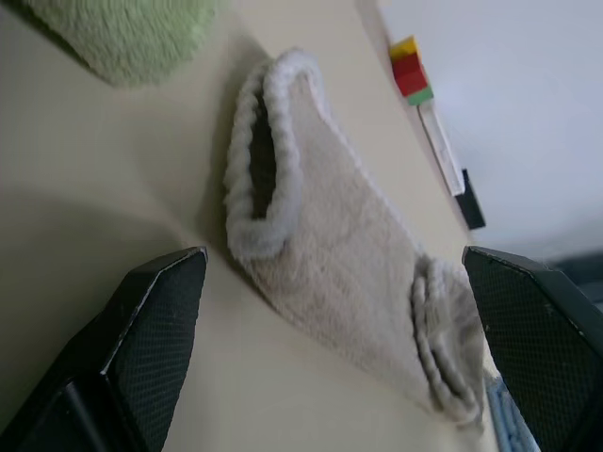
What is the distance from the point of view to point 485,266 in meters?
0.09

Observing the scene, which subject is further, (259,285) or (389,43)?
(389,43)

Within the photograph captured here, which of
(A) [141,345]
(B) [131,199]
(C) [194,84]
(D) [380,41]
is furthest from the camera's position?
(D) [380,41]

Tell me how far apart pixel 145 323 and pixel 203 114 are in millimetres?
71

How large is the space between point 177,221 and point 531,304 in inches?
3.26

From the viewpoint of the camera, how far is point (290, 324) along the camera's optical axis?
0.13 meters

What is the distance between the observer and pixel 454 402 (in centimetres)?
23.5

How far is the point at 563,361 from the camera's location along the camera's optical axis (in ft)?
0.21

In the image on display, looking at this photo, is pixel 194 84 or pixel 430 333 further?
pixel 430 333

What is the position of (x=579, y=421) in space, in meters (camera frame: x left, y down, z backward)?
(-0.046, 0.032, -0.060)

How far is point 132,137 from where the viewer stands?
0.09 m

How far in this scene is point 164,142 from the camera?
98 mm

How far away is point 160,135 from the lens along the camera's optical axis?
98 mm

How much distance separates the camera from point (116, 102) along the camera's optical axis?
8.9 centimetres

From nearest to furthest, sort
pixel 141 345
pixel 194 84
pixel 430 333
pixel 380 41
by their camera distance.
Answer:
pixel 141 345, pixel 194 84, pixel 430 333, pixel 380 41

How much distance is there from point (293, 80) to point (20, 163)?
9.9cm

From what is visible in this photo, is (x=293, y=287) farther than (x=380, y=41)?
No

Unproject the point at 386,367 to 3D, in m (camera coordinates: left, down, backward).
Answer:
(-0.042, 0.071, -0.185)

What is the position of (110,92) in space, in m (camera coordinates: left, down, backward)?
(0.046, -0.032, -0.088)

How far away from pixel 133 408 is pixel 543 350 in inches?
2.89

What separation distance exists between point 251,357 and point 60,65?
86 millimetres

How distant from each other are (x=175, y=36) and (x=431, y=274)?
23.4 centimetres

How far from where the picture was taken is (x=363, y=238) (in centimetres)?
18.6
